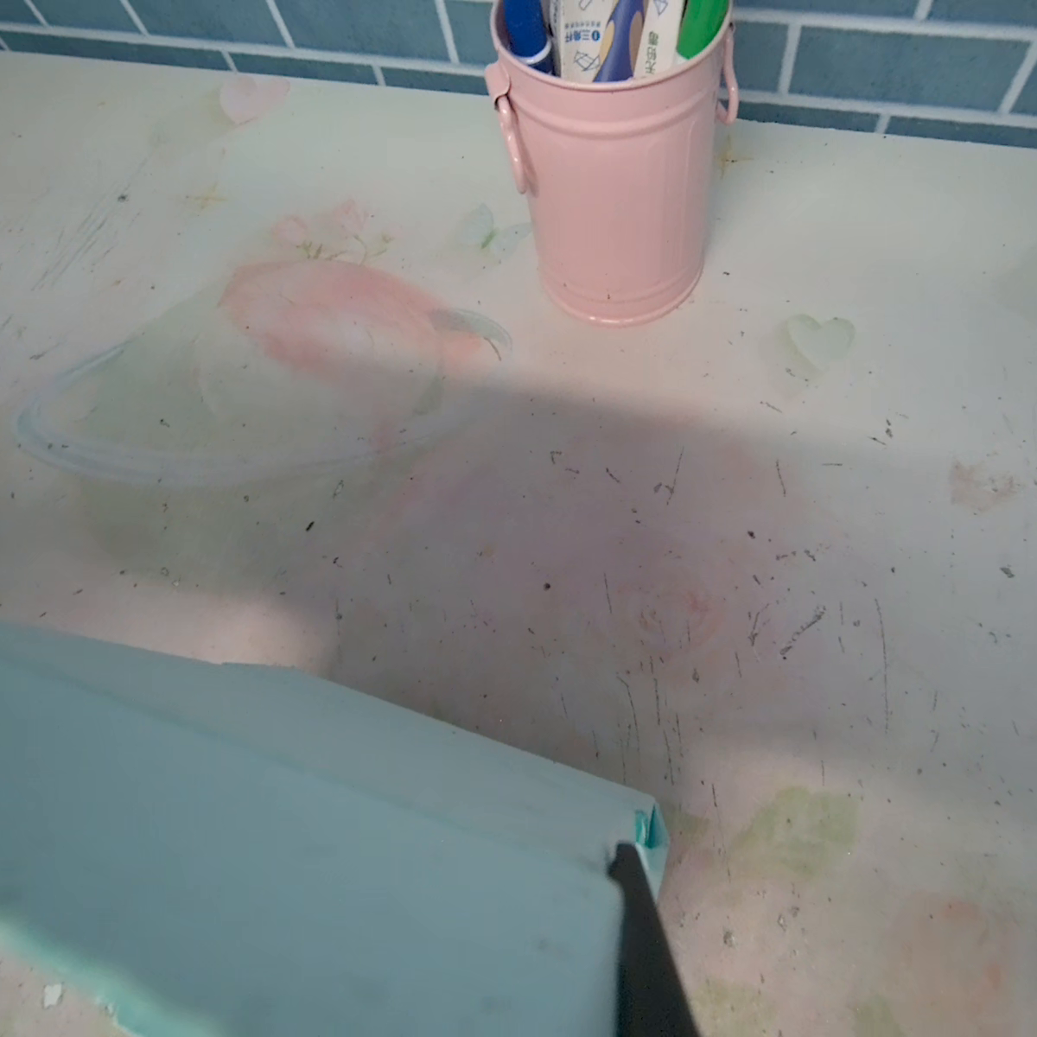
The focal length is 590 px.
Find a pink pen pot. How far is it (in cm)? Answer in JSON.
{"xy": [612, 145], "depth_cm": 23.3}
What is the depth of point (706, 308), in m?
0.322
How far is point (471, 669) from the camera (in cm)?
25.7
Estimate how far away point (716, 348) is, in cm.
31.2
